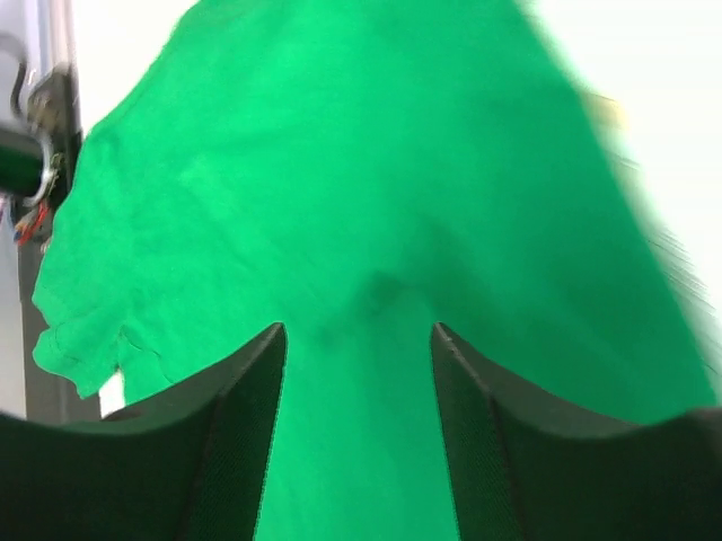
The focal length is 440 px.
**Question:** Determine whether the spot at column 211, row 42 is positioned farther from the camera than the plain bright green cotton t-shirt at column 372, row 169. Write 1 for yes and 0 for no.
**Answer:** 1

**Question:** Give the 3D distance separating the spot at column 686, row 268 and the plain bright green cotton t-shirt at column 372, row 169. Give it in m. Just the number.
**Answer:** 0.144

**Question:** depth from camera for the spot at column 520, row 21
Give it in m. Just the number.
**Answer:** 0.198

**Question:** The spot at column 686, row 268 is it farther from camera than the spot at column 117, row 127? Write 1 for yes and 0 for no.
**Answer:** 0

